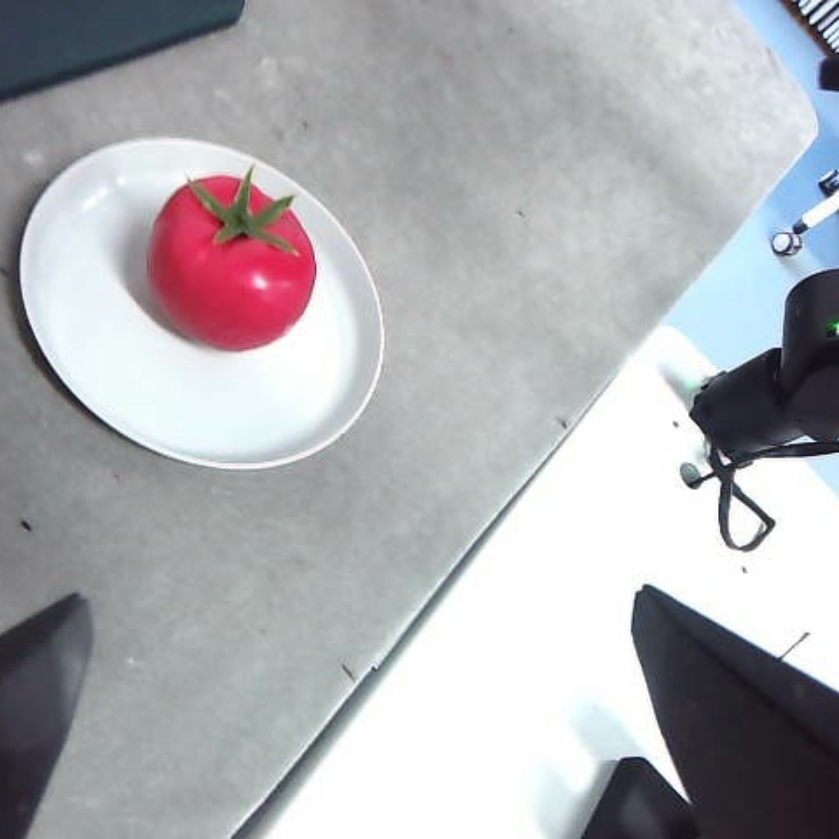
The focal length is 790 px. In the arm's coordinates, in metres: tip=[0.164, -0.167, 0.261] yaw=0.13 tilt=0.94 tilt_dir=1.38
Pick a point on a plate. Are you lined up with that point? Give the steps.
Plate: at (268, 406)
Going straight down, the gripper lands at: (124, 773)
Gap right in the picture ≈ 0.045 m
Gap up in the picture ≈ 0.174 m
Picture right, in the arm's axes = (cos(yaw), sin(yaw)) = (cos(0.13), sin(0.13)) = (0.992, 0.130)
Picture up, in the arm's axes = (-sin(yaw), cos(yaw)) = (-0.130, 0.992)
Move = gap right × picture right + gap up × picture up = 0.045 × (0.992, 0.130) + 0.174 × (-0.130, 0.992) = (0.022, 0.178) m
Target = tip + move = (0.164, -0.167) + (0.022, 0.178) = (0.186, 0.011) m
Length of the move = √(0.022² + 0.178²) = 0.179 m
Lined up (within 0.02 m)? 0.179 ≥ 0.02, so no
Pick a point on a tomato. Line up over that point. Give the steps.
Tomato: at (233, 261)
Going straight down, the gripper lands at: (124, 773)
Gap right in the picture ≈ 0.006 m
Gap up in the picture ≈ 0.202 m
Picture right, in the arm's axes = (cos(yaw), sin(yaw)) = (cos(0.13), sin(0.13)) = (0.992, 0.130)
Picture up, in the arm's axes = (-sin(yaw), cos(yaw)) = (-0.130, 0.992)
Move = gap right × picture right + gap up × picture up = 0.006 × (0.992, 0.130) + 0.202 × (-0.130, 0.992) = (-0.020, 0.201) m
Target = tip + move = (0.164, -0.167) + (-0.020, 0.201) = (0.144, 0.034) m
Length of the move = √((-0.020)² + 0.201²) = 0.202 m
Lined up already (within 0.02 m)? 0.202 ≥ 0.02, so no
